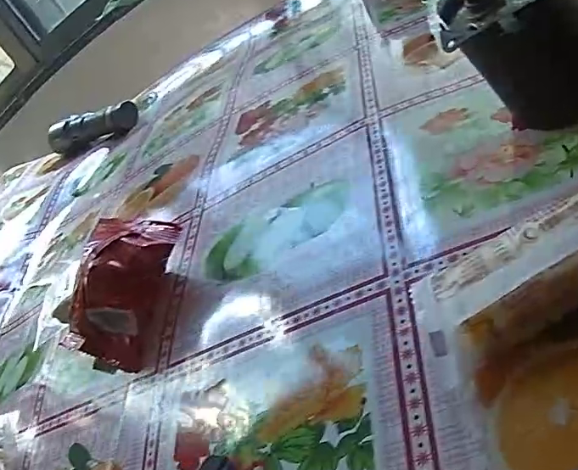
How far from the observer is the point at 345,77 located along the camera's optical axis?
343mm

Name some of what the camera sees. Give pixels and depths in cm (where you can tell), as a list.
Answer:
- black round motor-like can (532, 41): 16.9 cm
- red packet (120, 287): 26.1 cm
- clear-wrapped layered cake (566, 244)

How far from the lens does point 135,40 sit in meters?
1.228

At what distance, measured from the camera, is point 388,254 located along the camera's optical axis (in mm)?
201

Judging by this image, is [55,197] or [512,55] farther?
[55,197]

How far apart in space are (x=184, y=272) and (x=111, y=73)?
1.170 metres

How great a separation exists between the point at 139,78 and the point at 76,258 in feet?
3.329

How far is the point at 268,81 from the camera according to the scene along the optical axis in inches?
16.53

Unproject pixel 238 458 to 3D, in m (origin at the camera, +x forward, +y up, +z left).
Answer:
(0.175, -0.078, 0.020)

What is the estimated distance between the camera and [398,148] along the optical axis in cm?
24.8

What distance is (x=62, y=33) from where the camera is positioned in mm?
1331

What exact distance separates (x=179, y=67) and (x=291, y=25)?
190 millimetres

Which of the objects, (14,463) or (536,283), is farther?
(14,463)

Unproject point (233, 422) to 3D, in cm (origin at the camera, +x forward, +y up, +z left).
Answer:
(18.9, -7.0, 2.3)

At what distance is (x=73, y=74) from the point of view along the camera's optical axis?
50.02 inches

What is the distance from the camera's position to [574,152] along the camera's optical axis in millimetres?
181

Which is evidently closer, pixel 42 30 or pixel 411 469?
pixel 411 469

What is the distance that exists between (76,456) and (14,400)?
11.7 centimetres
